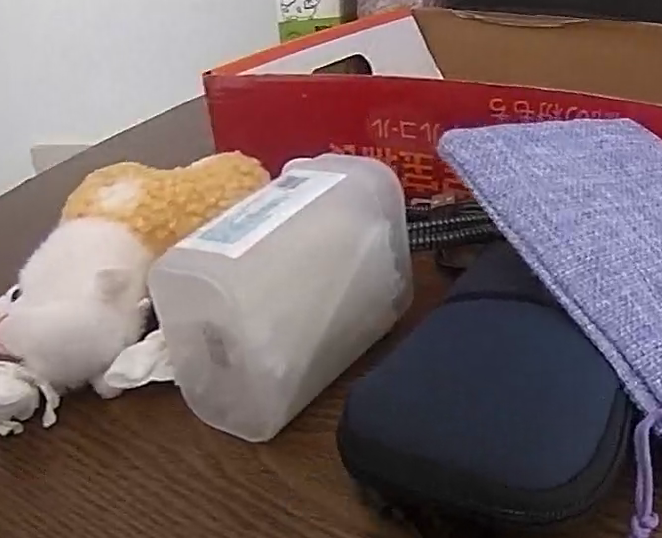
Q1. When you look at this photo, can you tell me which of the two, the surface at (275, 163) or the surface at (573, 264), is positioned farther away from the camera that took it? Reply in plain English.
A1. Of the surface at (275, 163) and the surface at (573, 264), the more distant from the viewpoint is the surface at (275, 163).

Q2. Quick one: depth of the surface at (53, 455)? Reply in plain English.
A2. Relative to the camera, the surface at (53, 455) sits at a depth of 244 mm.

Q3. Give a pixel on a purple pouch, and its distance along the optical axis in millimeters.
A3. (644, 296), 201 mm

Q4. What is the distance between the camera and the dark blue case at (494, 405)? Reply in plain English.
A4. In this image, the depth of the dark blue case at (494, 405) is roughly 178 mm.

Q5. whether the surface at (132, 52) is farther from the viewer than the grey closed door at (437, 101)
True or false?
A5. I don't see the grey closed door anywhere in the frame.

